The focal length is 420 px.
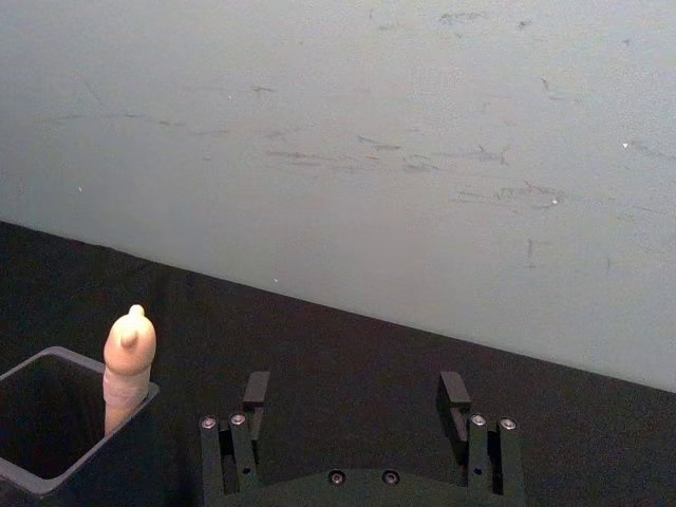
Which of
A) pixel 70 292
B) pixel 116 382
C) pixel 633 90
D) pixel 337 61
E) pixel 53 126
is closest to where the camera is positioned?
pixel 116 382

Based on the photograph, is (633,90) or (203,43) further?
(203,43)

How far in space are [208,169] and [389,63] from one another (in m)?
0.223

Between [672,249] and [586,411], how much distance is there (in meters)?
0.147

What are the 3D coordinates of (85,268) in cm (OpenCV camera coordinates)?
(-30.1, 1.8, 49.6)

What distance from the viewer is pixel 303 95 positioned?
1.263ft

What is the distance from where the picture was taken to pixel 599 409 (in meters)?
0.339

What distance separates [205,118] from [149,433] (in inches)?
13.57

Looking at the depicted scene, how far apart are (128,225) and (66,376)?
15.21 inches

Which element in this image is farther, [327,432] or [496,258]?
[496,258]

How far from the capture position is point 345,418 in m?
0.325

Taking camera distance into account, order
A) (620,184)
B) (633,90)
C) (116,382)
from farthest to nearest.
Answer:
(620,184) → (633,90) → (116,382)

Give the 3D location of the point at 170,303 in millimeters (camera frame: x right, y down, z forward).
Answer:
(-176, 53, 442)

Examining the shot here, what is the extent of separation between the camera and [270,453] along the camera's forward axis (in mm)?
297

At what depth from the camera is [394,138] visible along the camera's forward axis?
37.1cm

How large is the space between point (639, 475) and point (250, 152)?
1.385ft

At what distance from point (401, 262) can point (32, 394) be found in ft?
1.026

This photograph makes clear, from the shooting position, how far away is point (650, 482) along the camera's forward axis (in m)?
0.288

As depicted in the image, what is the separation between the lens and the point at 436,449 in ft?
1.004

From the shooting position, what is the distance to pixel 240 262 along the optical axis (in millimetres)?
488

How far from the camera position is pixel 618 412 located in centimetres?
33.7

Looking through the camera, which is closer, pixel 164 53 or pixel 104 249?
pixel 164 53

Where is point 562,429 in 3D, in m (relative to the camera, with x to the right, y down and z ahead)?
(0.177, 0.138, 0.323)
